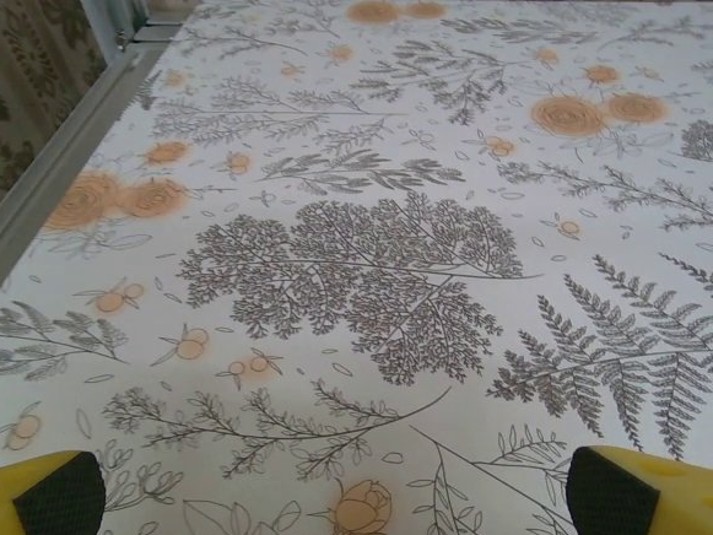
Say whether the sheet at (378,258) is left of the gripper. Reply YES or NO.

NO.

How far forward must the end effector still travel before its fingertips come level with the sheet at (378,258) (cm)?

13.9 centimetres.

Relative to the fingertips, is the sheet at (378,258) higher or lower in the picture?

Higher.

